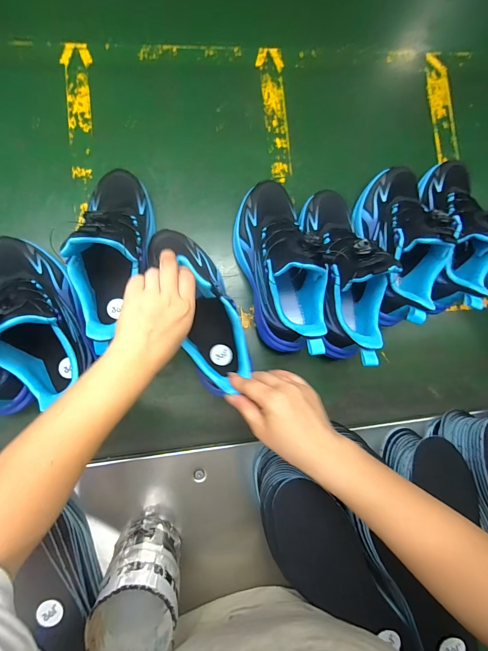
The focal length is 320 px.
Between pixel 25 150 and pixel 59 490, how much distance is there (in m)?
0.467

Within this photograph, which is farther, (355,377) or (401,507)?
(355,377)

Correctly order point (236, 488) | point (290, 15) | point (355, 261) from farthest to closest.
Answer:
point (290, 15) > point (236, 488) > point (355, 261)

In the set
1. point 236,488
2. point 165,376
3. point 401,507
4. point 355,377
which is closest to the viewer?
point 401,507

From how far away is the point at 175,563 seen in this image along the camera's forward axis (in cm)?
35.0

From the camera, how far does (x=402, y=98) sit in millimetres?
564

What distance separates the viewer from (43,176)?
0.445 meters

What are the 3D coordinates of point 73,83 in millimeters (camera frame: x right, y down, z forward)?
(-259, -364, 472)

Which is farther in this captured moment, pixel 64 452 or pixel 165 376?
pixel 165 376

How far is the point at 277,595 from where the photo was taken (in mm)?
358

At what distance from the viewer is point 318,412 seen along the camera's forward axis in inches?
11.96

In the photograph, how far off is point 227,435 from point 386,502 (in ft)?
0.791

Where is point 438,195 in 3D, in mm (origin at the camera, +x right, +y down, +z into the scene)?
(285, -190, 488)

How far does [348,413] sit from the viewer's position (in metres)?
0.495

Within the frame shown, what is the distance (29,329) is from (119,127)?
0.331 m

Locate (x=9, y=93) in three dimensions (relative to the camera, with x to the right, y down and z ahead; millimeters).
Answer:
(-344, -338, 452)

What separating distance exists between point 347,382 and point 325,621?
1.011 ft

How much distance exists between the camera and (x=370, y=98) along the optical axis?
21.92 inches

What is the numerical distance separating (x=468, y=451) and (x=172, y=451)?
38.9cm

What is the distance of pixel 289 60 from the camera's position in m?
0.542

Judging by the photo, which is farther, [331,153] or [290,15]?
[290,15]

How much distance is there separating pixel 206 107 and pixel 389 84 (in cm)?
31.7

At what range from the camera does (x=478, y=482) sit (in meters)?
0.410
